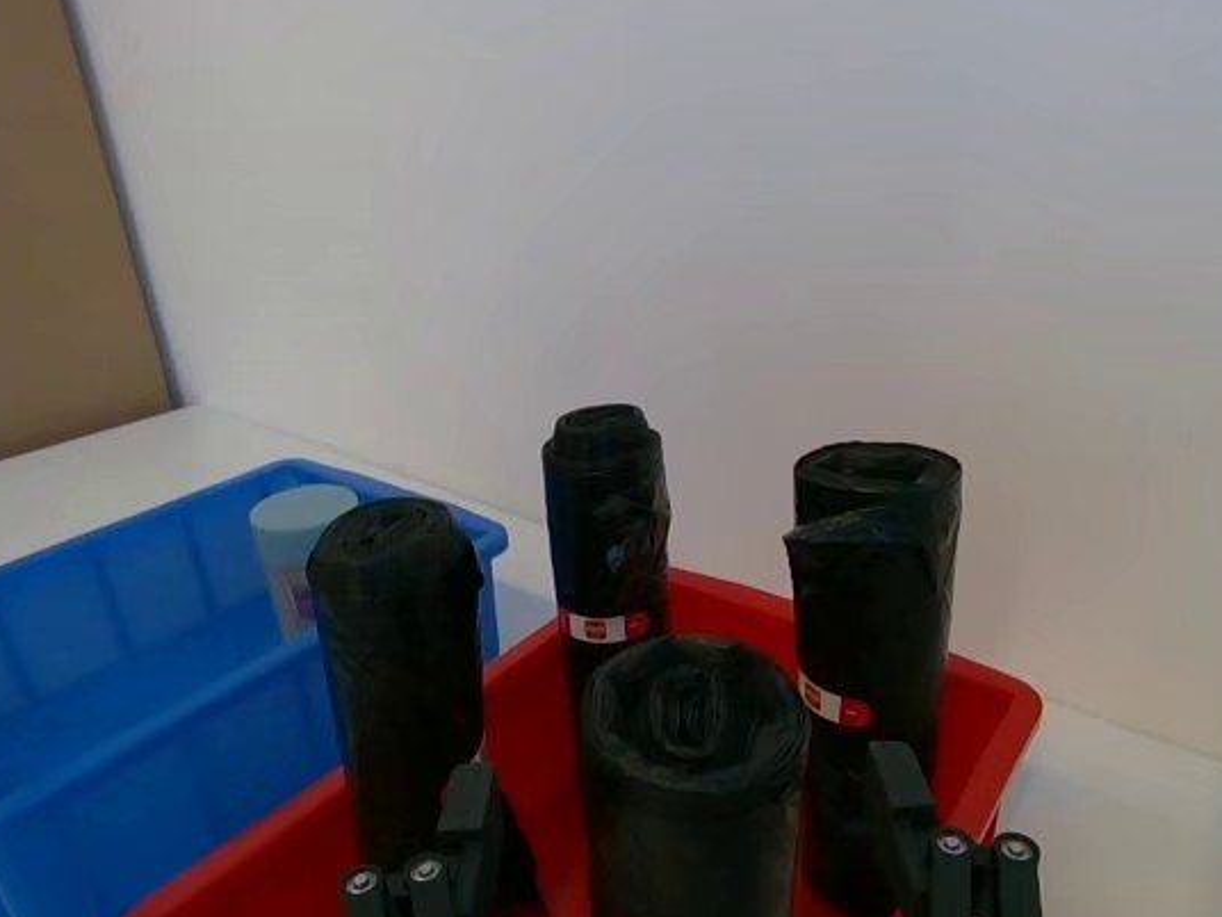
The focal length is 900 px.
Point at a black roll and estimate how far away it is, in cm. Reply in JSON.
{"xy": [694, 726], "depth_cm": 16.3}
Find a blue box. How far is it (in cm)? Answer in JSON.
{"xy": [76, 646], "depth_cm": 43.2}
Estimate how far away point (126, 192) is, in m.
0.748
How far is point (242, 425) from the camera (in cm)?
75.5
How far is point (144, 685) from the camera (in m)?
0.439
